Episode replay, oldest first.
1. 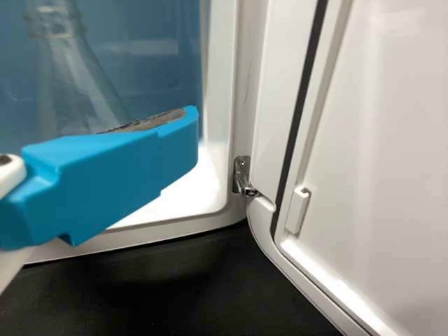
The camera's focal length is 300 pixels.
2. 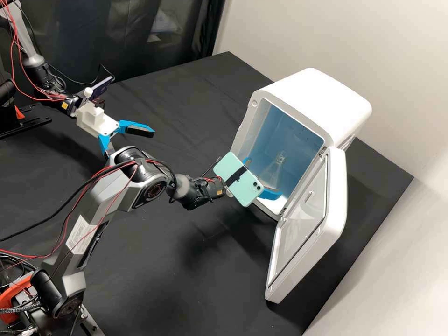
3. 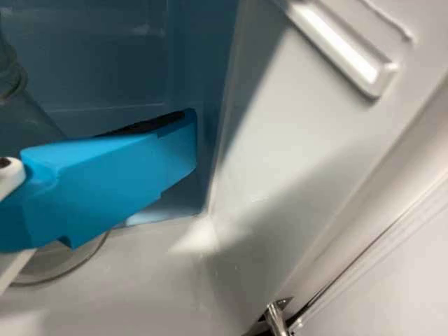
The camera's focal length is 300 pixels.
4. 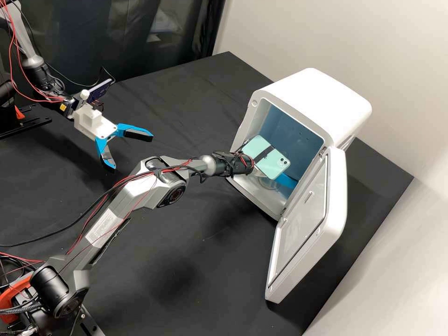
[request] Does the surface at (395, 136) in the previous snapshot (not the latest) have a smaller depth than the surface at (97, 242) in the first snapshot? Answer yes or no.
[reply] Yes.
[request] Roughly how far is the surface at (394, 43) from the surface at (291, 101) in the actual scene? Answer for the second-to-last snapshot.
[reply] 3.7 cm.
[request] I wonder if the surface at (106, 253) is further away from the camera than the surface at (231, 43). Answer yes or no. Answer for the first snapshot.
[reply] Yes.
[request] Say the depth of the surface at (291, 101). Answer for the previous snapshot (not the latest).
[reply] 9.3 cm.
